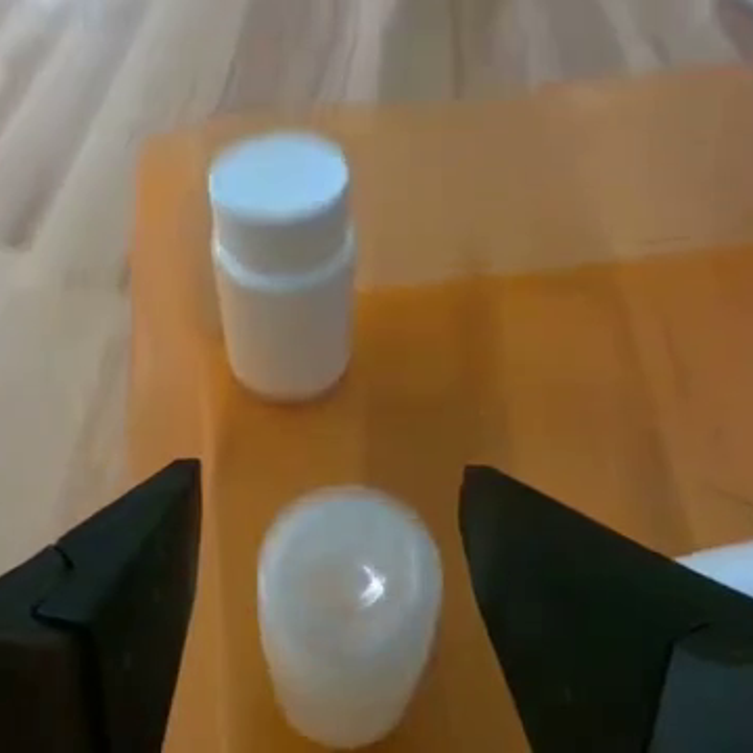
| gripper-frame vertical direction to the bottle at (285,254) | up |
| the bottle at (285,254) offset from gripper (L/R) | left: 0.009 m |
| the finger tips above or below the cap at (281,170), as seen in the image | below |
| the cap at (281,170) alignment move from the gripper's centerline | left: 0.010 m, up: 0.047 m |
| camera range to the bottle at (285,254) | 0.169 m |
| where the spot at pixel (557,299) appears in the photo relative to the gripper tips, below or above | above |
